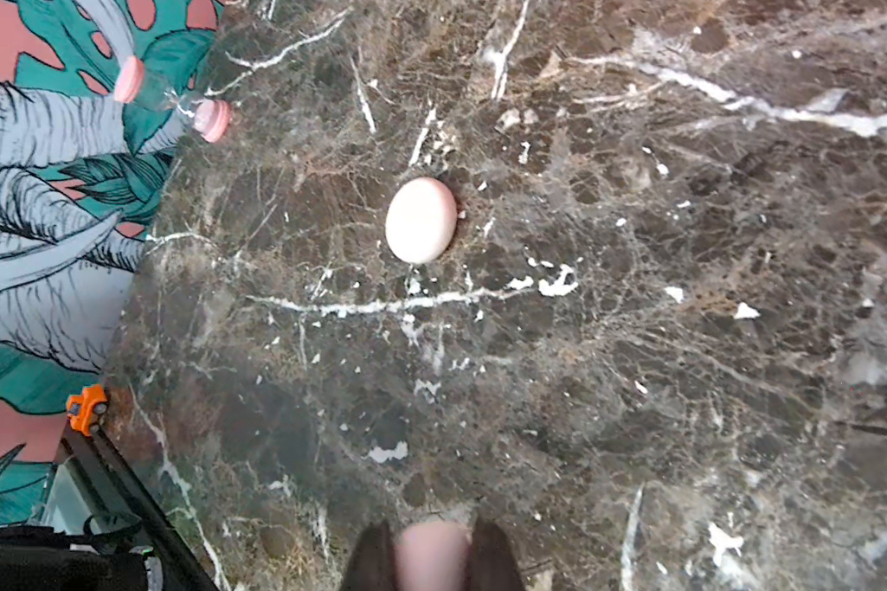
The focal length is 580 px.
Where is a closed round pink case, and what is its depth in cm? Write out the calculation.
Location: (420, 220)
Endpoints: (406, 262), (437, 179)
Size in the image = √((437 - 406)² + (262 - 179)²) = 89 px
Physical size ≈ 5.0 cm
Depth = focal length · physical size / size in the image = 580 · 5.0 / 89 = 32.6 cm
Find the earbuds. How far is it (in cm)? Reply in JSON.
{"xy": [431, 570], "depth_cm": 8.8}
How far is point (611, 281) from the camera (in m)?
0.270
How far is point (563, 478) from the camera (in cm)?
26.0
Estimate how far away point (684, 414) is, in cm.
23.3
